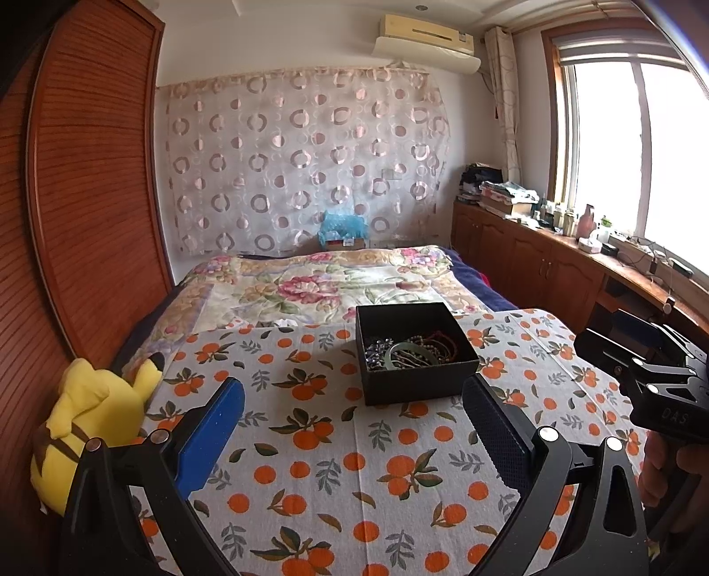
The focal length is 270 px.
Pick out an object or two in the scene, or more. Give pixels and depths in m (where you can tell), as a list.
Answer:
- black open box [417, 355]: 0.343 m
- wooden wardrobe [89, 200]
- orange-print cloth [337, 452]: 0.237 m
- yellow plush toy [93, 426]
- floral quilt [328, 279]: 1.244 m
- cabinet counter [573, 251]: 1.053 m

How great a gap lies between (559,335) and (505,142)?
200.1 cm

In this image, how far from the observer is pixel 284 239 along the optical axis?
6.791 feet

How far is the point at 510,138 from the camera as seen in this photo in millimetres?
1594

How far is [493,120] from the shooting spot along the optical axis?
1805 millimetres

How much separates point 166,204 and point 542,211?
2843 mm

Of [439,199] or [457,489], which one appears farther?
[439,199]

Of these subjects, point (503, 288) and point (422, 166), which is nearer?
point (503, 288)

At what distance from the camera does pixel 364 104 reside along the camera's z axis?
5.460 feet

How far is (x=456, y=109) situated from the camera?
1751 mm

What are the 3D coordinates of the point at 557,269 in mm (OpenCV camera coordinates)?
(1112, -174, 1180)

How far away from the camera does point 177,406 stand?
0.874ft

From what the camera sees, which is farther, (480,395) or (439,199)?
(439,199)

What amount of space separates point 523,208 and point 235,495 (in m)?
2.013

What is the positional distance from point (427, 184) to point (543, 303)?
4.246ft

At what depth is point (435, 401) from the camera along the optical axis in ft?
0.956

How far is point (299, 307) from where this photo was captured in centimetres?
101.8

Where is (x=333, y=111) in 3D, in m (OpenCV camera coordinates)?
(-0.152, -1.404, 1.663)
